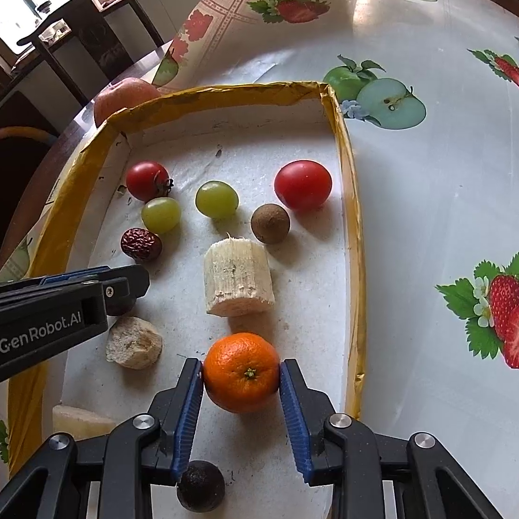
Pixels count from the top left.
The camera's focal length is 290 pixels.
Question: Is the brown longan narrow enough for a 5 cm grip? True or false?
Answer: true

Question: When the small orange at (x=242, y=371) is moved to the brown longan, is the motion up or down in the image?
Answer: up

